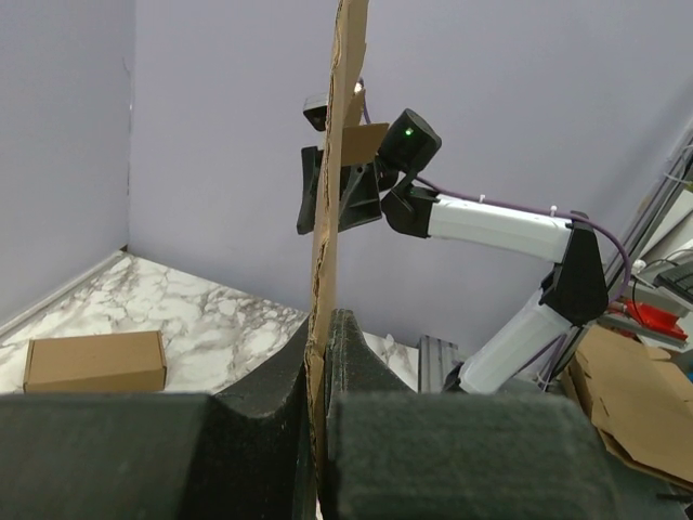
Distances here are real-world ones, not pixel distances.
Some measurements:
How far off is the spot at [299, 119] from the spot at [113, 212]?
46.3 cm
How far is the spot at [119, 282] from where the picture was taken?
88.7 cm
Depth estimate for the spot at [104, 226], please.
91.0 cm
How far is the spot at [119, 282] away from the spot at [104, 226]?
12.9 cm
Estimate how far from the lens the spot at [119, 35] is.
77.2 cm
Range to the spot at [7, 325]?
70.9 cm
